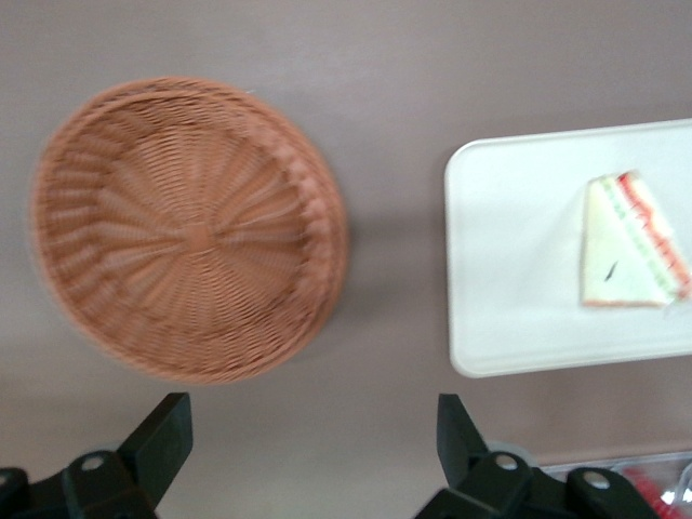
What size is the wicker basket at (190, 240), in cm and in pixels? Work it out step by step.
True size ≈ 28.7 cm
Edge pixels: (34, 230), (346, 230)
Size in pixels = 346 - 34 = 312 px
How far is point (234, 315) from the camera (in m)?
0.456
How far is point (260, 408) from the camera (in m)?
0.505
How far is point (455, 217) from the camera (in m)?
0.448
